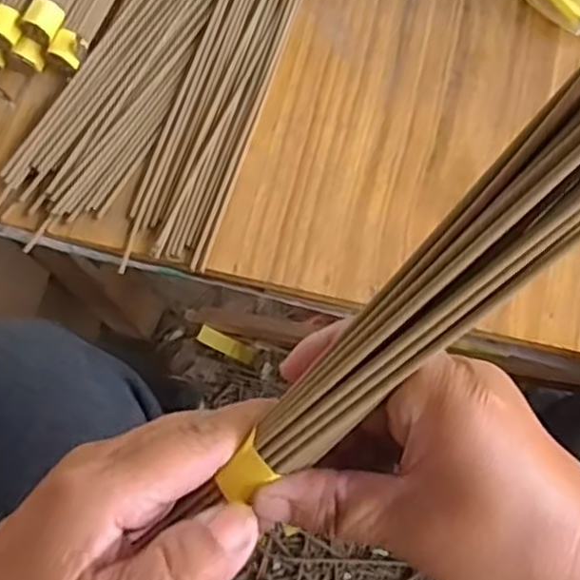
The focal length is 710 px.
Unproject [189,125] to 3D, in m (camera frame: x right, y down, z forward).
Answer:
(-0.067, -0.113, 0.498)

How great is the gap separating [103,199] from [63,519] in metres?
0.31

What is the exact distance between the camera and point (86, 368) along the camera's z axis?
47.7 cm

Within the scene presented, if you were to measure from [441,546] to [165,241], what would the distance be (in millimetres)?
311

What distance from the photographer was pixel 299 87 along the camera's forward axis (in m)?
0.50

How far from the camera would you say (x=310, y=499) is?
0.731 feet

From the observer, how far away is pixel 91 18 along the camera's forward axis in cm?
51.9

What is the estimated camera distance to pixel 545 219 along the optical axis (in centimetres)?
17.3

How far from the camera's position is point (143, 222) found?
479 millimetres

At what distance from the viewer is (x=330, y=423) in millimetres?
214

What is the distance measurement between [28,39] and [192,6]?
0.11m

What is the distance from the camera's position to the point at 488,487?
0.652 feet

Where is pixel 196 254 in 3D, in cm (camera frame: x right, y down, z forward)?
(-5.8, -2.3, 46.6)

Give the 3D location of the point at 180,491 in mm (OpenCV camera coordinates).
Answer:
(-32, 62, 225)

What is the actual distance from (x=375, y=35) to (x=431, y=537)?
40.3 cm

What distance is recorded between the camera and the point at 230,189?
0.48 meters
